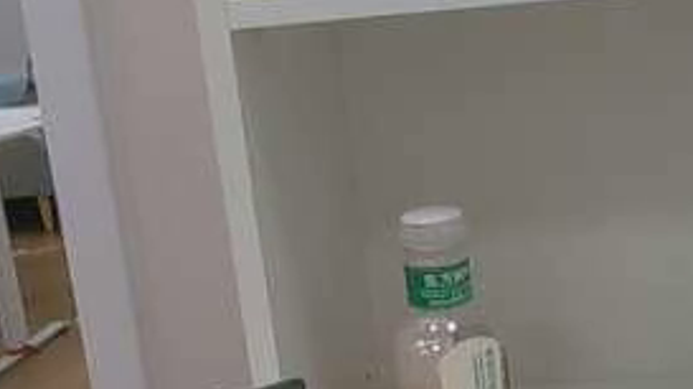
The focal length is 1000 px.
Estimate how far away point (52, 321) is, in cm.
357.3
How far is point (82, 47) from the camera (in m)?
0.82
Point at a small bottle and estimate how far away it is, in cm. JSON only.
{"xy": [448, 357], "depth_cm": 60.2}
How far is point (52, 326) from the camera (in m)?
3.44
